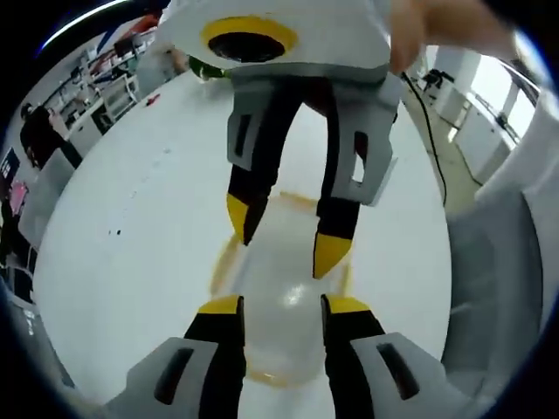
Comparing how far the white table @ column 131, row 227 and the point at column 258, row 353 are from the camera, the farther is the white table @ column 131, row 227.
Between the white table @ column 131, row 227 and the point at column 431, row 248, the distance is 51.8 centimeters.
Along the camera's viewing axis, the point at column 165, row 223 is 25.5 centimeters out.
